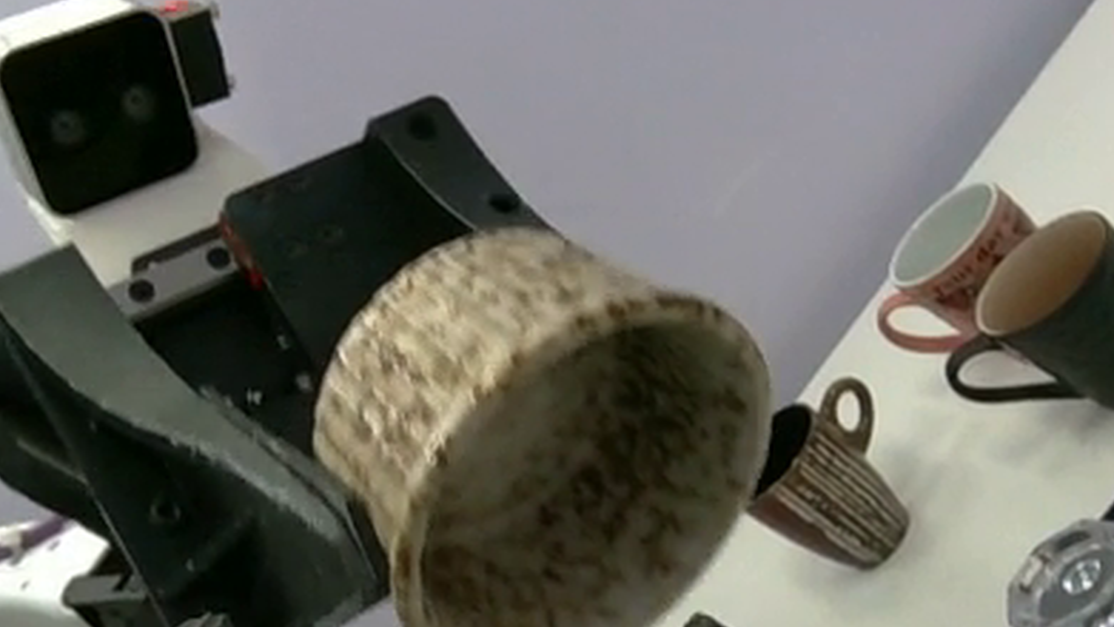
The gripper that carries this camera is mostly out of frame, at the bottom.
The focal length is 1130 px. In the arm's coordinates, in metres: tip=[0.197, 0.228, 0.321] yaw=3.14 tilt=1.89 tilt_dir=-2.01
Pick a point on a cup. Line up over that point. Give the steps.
Cup: pixel (542, 451)
Where the gripper would land: (450, 608)
Offset right in the picture ~ 0.012 m
Offset up in the picture ~ 0.055 m
Picture right, in the arm's axes = (cos(yaw), sin(yaw)) = (cos(3.14), sin(3.14)) = (-1.000, 0.002)
Picture up, in the arm's axes = (-sin(yaw), cos(yaw)) = (-0.002, -1.000)
Move = offset right * picture right + offset up * picture up = 0.012 * (-1.000, 0.002) + 0.055 * (-0.002, -1.000) = (-0.012, -0.055) m
Target = tip + move = (0.197, 0.228) + (-0.012, -0.055) = (0.185, 0.173) m
Length of the move = sqrt((-0.012)**2 + (-0.055)**2) = 0.056 m
Lined up before moving (within 0.02 m)? 0.056 >= 0.02, so no
